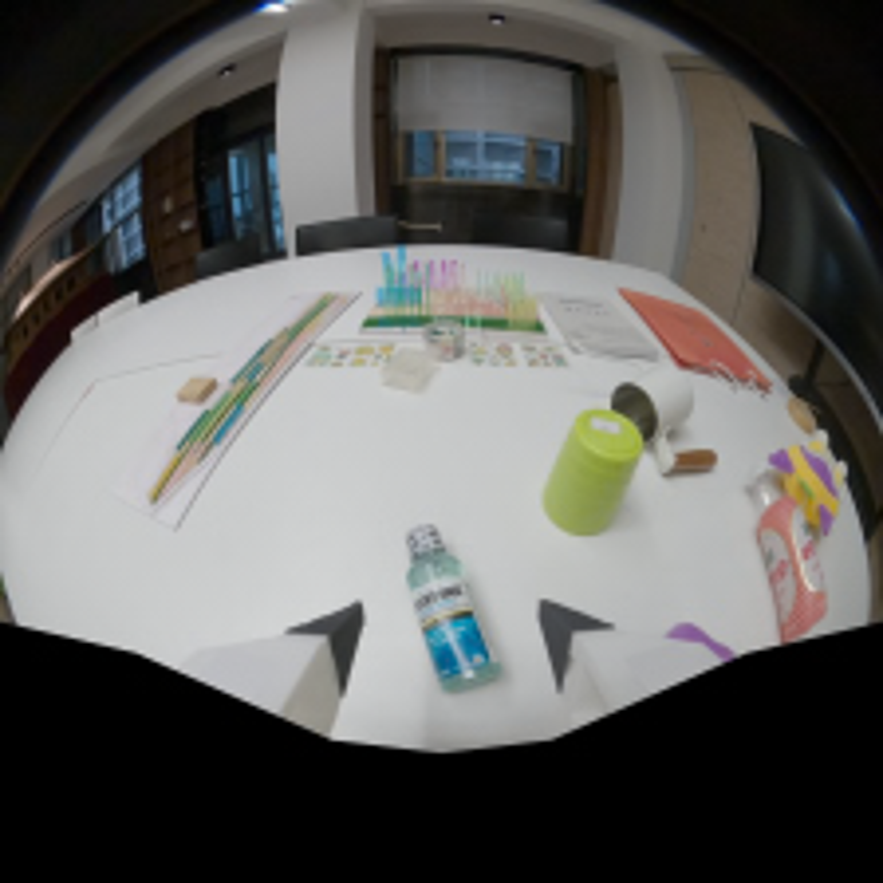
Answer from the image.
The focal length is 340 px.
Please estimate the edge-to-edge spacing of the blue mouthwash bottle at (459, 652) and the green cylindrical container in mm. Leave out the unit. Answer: 95
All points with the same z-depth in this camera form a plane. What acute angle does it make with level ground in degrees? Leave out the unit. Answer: 46
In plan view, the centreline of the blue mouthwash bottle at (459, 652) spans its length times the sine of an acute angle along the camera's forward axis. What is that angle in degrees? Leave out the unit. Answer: 72
